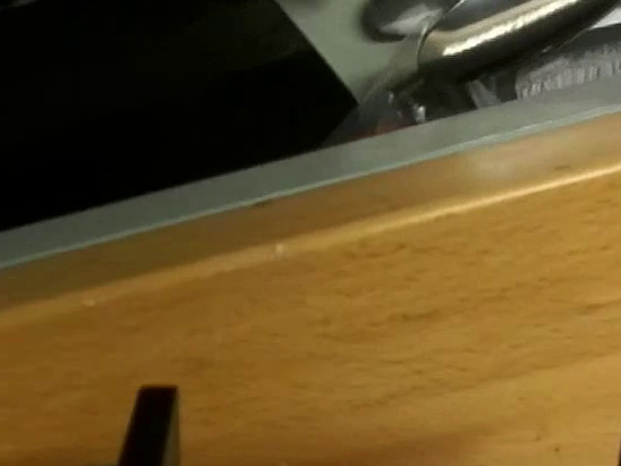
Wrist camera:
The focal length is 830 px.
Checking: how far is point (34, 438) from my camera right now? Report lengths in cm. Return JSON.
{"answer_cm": 22.3}
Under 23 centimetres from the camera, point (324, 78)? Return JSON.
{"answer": false}
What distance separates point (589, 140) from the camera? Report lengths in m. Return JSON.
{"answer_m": 0.238}
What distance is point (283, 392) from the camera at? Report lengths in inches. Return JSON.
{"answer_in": 9.0}
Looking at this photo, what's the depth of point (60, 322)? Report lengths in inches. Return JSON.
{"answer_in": 8.3}
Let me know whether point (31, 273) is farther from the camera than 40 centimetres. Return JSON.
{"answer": false}
